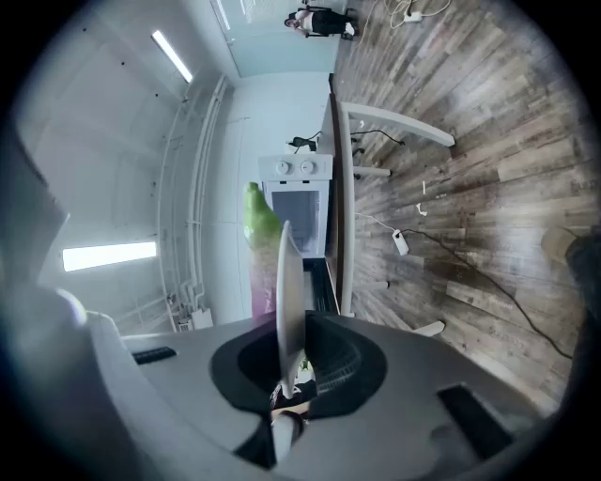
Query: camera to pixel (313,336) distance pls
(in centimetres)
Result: 9.0 cm
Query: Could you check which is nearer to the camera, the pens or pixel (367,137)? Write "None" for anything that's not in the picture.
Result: None
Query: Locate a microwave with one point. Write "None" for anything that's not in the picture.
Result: (300,168)
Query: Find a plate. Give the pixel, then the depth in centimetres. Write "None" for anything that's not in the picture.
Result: (289,282), 9.2 cm
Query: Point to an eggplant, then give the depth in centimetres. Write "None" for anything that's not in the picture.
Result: (259,234), 10.7 cm
